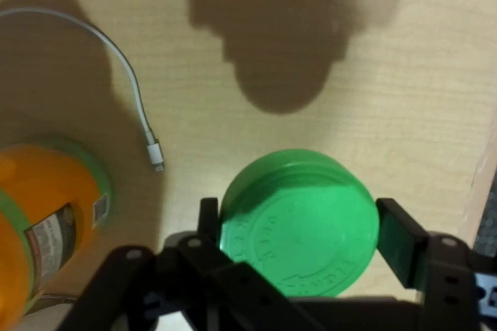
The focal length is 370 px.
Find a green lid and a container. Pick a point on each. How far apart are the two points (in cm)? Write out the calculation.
Green lid: pixel (299, 213), depth ≈ 15.0 cm
Container: pixel (8, 207), depth ≈ 16.4 cm
Offset across the image ≈ 12.7 cm
Depth offset = 16.4 - 15.0 = 1.4 cm
Distance = √(offset across the image² + depth offset²) = √(12.7² + 1.4²) = 12.8 cm
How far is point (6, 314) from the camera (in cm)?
15.2
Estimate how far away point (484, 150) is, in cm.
29.6
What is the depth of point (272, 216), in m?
0.15
